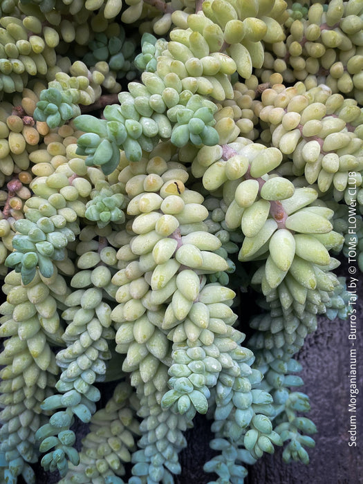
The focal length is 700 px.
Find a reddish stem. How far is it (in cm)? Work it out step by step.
Pixel: (273, 204)
Endpoints: (223, 144), (285, 221)
Size in the image = sqrt((285 - 223)^2 + (221 - 144)^2) = 99 px
True size: about 5.2 cm
Distance = focal length * true size / size in the image = 700 * 5.2 / 99 = 36.8 cm
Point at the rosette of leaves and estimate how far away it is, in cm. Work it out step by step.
Pixel: (39, 246)
Endpoints: (15, 271), (63, 220)
Size in the image = sqrt((63 - 15)^2 + (271 - 220)^2) = 70 px
True size: about 3.6 cm
Distance = focal length * true size / size in the image = 700 * 3.6 / 70 = 36.0 cm
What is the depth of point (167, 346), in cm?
38.1
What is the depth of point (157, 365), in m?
0.38
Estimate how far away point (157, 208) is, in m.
0.37
